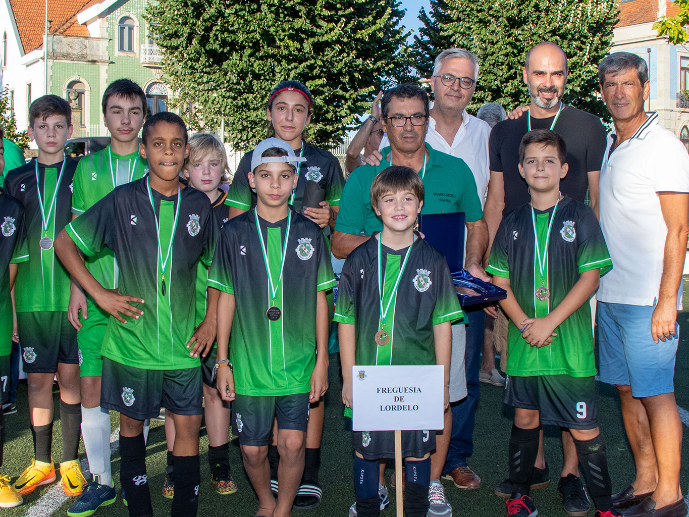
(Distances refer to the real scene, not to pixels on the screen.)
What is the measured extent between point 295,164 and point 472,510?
6.75 feet

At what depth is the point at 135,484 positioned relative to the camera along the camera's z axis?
3.40 meters

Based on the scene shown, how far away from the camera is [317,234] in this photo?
3.41 metres

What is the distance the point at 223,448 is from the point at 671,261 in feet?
8.40

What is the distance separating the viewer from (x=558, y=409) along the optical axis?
11.4 ft

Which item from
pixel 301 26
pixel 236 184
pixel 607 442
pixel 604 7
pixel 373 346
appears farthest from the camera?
pixel 604 7

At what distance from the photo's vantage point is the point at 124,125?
3836 millimetres

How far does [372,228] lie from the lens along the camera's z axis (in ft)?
12.4

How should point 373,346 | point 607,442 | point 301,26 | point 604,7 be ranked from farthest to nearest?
point 604,7
point 301,26
point 607,442
point 373,346

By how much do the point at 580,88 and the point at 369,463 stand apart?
2318 cm

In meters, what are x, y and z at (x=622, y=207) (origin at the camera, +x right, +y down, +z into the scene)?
(1.42, -0.26, 3.67)

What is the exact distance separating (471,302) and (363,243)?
591mm

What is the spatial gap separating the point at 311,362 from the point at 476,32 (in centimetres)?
2216

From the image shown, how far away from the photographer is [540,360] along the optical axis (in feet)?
11.5

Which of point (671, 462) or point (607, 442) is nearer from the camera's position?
point (671, 462)

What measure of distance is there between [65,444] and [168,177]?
5.52ft

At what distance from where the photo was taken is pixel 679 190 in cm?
349

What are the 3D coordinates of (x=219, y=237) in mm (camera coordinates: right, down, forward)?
(-595, -102, 3377)

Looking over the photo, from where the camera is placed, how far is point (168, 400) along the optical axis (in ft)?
11.2

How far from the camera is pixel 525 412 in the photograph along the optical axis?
11.9 ft

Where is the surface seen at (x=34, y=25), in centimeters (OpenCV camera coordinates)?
(-1737, -1305, 3971)

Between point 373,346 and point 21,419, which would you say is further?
point 21,419

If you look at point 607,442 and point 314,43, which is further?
point 314,43
